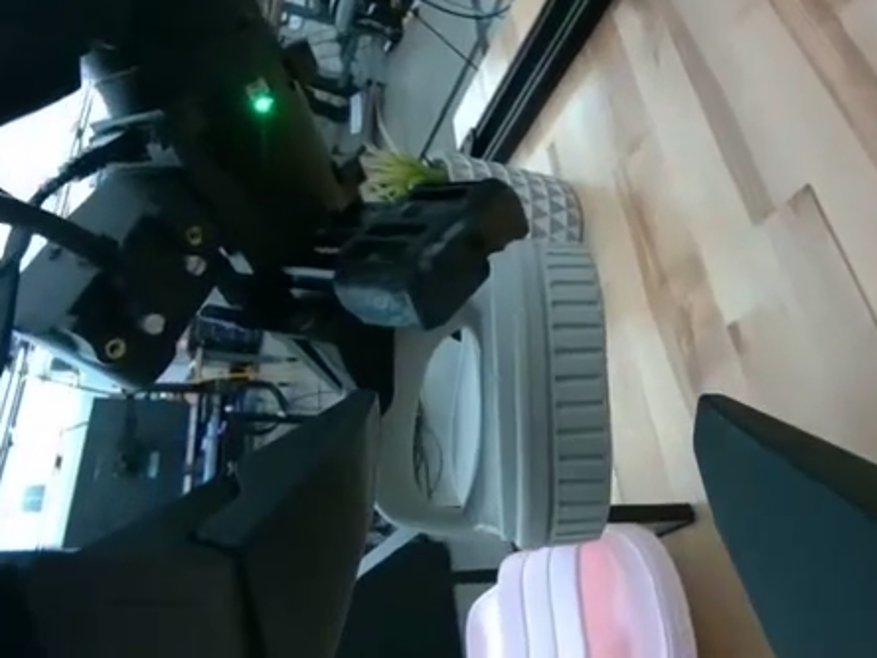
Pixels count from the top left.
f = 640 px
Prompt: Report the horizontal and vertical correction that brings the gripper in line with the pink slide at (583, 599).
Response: In the wrist camera view, aligning the jaws with the pink slide at (583, 599) takes a move of 4.6 centimetres right and 22.0 centimetres down.

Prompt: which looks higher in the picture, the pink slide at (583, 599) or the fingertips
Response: In the picture, the fingertips appear higher than the pink slide at (583, 599).

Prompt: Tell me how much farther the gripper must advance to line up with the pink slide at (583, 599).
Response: Only counting the approach direction, the pink slide at (583, 599) is forward of the fingertip plane by 18.5 centimetres.

